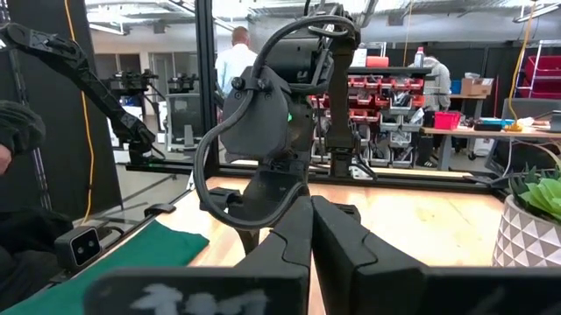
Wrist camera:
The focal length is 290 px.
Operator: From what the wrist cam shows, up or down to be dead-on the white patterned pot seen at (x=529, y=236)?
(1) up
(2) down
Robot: (2) down
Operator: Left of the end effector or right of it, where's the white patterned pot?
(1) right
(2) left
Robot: (1) right
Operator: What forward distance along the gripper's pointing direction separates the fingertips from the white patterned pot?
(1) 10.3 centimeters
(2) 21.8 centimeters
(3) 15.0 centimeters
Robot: (3) 15.0 centimeters
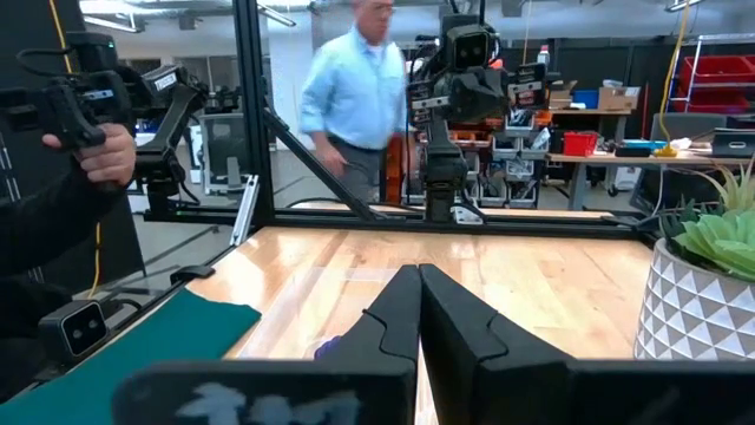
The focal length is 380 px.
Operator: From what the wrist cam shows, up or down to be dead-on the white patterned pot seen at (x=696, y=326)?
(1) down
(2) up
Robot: (1) down
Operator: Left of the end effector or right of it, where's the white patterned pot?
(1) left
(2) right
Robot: (2) right
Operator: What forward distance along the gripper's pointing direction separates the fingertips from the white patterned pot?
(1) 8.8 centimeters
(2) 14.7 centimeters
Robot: (2) 14.7 centimeters
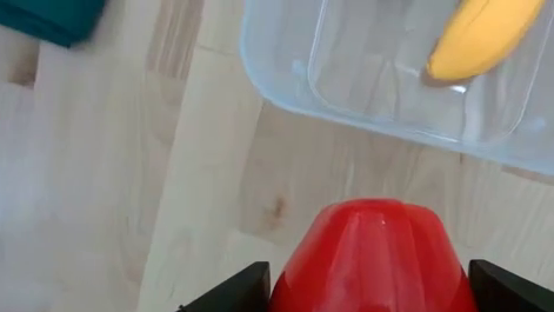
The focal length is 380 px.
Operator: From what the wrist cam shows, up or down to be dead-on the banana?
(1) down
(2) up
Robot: (2) up
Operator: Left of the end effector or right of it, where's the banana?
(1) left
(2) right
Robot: (2) right
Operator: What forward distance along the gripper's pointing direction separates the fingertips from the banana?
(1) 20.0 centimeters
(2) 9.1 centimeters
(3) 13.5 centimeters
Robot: (2) 9.1 centimeters
